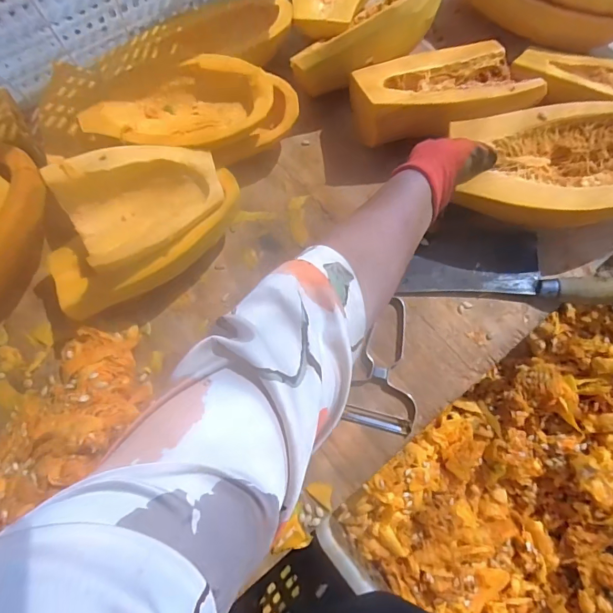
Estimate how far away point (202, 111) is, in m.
0.465
